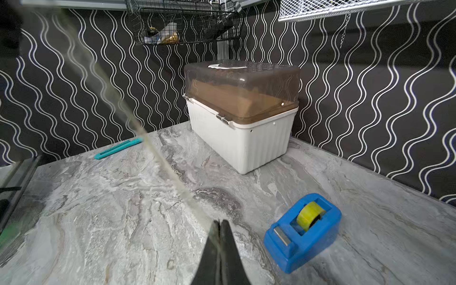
Horizontally speaking, is the teal cutter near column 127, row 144 between the yellowish roll and the right edge of the image?
1: yes 2: no
=> 2: no
Which way in the image would the teal cutter need to slide to cover the yellowish roll, right or left?
1: left 2: right
=> 2: right
Does reaching the teal cutter with the camera take a longer move than reaching the yellowish roll?
1: yes 2: no
=> 1: yes
If an editor dragged the two together until they overlapped, respecting occlusion by depth, which of the yellowish roll or the teal cutter would stay fully visible?
1: the yellowish roll 2: the teal cutter
=> 1: the yellowish roll
